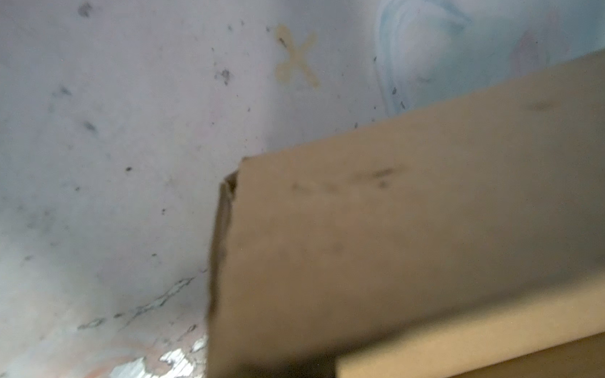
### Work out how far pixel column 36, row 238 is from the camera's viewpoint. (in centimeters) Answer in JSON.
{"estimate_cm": 6.6}

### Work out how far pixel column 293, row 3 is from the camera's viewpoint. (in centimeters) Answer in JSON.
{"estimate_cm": 10.0}

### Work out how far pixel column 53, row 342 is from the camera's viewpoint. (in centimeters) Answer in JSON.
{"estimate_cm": 6.8}

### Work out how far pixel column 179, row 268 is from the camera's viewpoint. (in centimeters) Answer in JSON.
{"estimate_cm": 8.5}

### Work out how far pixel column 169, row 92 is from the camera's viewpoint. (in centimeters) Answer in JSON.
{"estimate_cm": 8.1}

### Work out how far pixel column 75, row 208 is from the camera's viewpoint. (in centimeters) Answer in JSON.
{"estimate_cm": 7.0}

